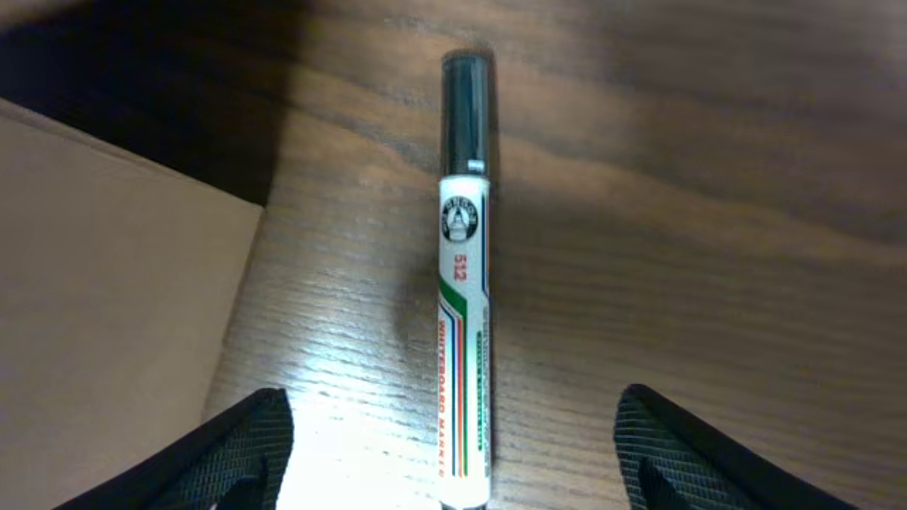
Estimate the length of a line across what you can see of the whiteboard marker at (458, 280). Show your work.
True size ≈ 1.4 cm
Endpoints: (440, 280), (488, 280)
Size in pixels = 488 − 440 = 48 px
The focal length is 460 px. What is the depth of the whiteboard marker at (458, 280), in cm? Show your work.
Distance from the camera = focal length × true size / size in pixels = 460 × 1.4 / 48 = 13.4 cm
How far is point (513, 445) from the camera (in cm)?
14.2
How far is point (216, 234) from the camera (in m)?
0.123
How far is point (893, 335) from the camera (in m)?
0.140
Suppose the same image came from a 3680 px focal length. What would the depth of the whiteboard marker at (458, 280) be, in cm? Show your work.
Distance from the camera = focal length × true size / size in pixels = 3680 × 1.4 / 48 = 107.3 cm
